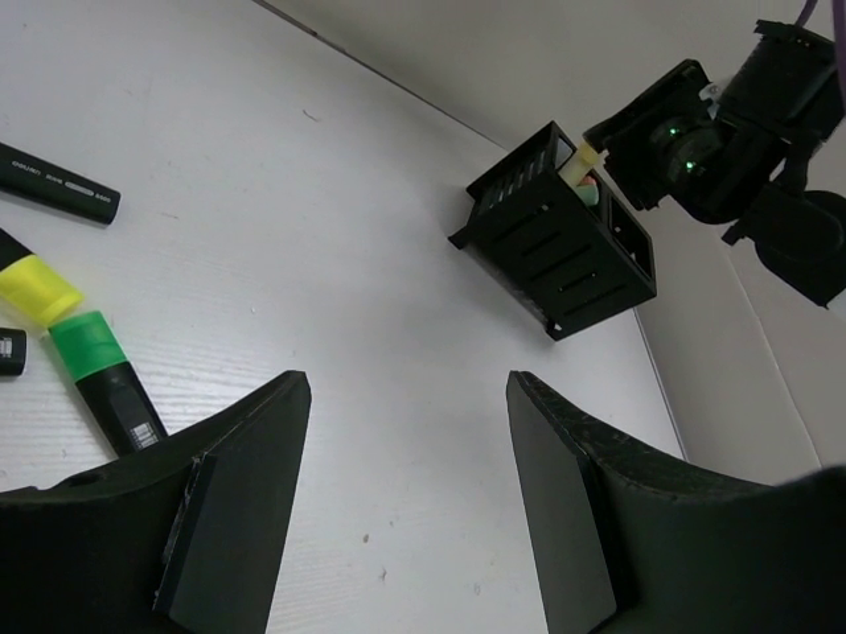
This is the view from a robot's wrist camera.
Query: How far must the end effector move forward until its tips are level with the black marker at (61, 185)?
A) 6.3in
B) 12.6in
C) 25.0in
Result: A
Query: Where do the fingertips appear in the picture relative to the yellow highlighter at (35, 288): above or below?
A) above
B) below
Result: B
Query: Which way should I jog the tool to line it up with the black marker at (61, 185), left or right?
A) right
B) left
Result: B
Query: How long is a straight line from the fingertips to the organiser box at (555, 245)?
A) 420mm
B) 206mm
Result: A
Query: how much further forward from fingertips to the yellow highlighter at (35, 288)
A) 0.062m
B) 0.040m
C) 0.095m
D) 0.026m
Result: C
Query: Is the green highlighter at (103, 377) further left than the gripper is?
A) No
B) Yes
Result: B
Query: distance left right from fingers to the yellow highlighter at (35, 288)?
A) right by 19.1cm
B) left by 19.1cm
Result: B
